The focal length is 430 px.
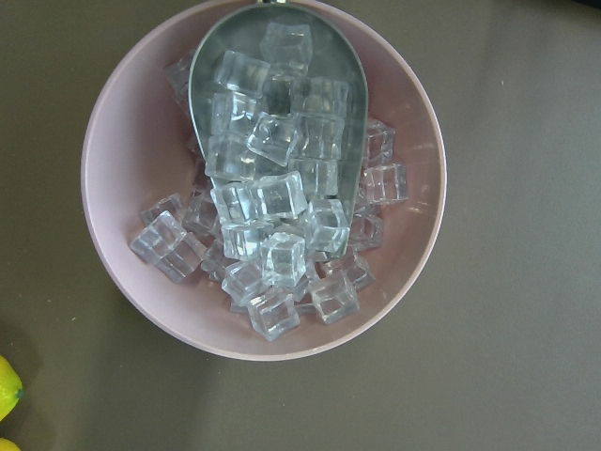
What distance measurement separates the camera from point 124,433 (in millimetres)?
346

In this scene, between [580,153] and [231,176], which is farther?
[580,153]

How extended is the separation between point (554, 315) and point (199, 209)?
279 mm

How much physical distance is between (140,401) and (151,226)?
0.163 meters

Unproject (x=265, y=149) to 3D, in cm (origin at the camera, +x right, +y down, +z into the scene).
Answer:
(-2.0, -4.1, 24.2)

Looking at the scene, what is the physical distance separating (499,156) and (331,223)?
16.6 cm

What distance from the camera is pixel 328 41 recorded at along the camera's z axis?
0.234 m

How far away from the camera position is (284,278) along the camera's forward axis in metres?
0.250

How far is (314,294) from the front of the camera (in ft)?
0.870

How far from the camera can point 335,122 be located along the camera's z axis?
0.803 feet

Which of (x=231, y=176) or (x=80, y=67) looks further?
(x=80, y=67)

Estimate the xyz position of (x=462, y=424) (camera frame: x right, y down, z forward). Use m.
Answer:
(0.127, 0.158, 0.341)

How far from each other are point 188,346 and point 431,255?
202 mm

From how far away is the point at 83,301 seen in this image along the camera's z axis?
340 mm

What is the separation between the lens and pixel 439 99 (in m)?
0.328

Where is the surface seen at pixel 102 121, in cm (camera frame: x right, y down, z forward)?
(-11.0, -5.7, 24.0)

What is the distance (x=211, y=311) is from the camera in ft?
0.917

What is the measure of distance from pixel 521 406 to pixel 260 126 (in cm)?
29.5

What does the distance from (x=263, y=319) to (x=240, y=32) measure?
0.164 meters

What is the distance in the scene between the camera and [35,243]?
338mm

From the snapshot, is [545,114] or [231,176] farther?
[545,114]
